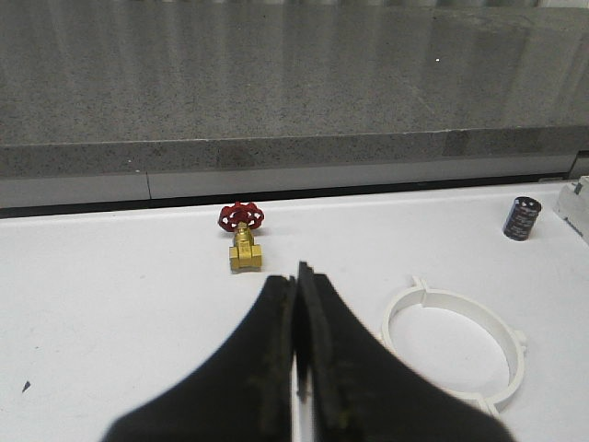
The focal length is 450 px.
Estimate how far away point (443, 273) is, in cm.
49.0
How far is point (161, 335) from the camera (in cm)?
41.4
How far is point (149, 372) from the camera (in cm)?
38.4
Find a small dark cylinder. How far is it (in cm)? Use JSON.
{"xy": [526, 209], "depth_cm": 51.1}
